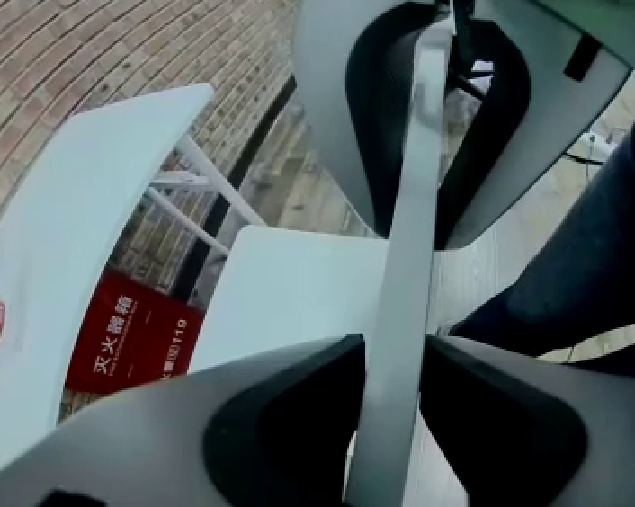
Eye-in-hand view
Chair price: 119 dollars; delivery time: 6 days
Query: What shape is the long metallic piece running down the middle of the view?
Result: A long, narrow, straight strip
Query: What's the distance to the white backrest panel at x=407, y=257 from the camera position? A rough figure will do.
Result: approx. 3 inches
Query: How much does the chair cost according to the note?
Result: The chair costs 119 dollars.
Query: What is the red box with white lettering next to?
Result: The white chair
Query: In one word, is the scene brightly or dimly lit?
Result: Brightly
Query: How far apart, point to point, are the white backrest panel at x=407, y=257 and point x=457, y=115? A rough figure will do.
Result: approx. 55 inches
